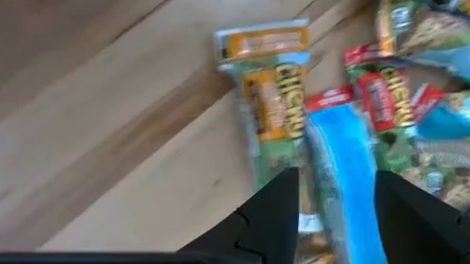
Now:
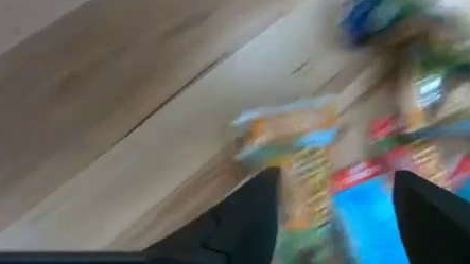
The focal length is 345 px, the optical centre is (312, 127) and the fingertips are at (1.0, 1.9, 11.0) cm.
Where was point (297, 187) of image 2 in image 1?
[272, 101]
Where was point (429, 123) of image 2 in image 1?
[398, 52]
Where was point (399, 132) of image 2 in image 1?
[372, 59]
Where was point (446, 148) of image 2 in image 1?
[412, 79]
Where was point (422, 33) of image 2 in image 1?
out of view
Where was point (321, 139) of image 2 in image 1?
[297, 60]
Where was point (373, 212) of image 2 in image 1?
[345, 132]
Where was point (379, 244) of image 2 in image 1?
[348, 159]
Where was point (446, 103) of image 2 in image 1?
[416, 34]
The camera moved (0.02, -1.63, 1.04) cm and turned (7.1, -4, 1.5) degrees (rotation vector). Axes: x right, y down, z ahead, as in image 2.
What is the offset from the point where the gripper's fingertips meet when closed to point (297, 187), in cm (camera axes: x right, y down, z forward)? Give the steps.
In image 1: (272, 101)
Lens distortion: small
Corrected for the turn = (272, 101) rotated by (-7.1, 4, -1.5) degrees = (296, 145)
Disparity in y = 145 - 187 = -42 px
Pixels from centre = 145 - 127 = 18 px
Depth = (focal length · move down - pixels from centre · move ahead) / disparity = (345 · (-1.63) - 18 · 1.04) / (-42) = (-562.35 - 18.72) / (-42) = -581.07 / (-42) = 13.8 cm
Right of the camera = (x - centre x) · depth / focal length = (297 - 312) · 13.8 / 345 = -0.6 cm
Down from the camera = (y - centre y) · depth / focal length = (187 - 127) · 13.8 / 345 = 2.4 cm
From the fingertips = (right, down, depth) - fingertips = (-0.6, 2.4, 13.8) - (1.0, 1.9, 11.0) = (-1.6, 0.5, 2.8) cm
Is that point where the fingertips would close? no
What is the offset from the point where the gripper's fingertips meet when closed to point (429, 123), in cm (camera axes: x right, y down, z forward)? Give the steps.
In image 1: (398, 52)
Lens distortion: small
Corrected for the turn = (398, 52) rotated by (-7.1, 4, -1.5) degrees = (421, 92)
Disparity in y = 92 - 123 = -31 px
Pixels from centre = 92 - 127 = -35 px
Depth = (focal length · move down - pixels from centre · move ahead) / disparity = (345 · (-1.63) - (-35) · 1.04) / (-31) = (-562.35 - (-36.4)) / (-31) = -525.95 / (-31) = 17.0 cm
Right of the camera = (x - centre x) · depth / focal length = (429 - 312) · 17.0 / 345 = 5.8 cm
Down from the camera = (y - centre y) · depth / focal length = (123 - 127) · 17.0 / 345 = -0.2 cm
From the fingertips = (right, down, depth) - fingertips = (5.8, -0.2, 17.0) - (1.0, 1.9, 11.0) = (4.8, -2.1, 6.0) cm
Is that point where the fingertips would close? no
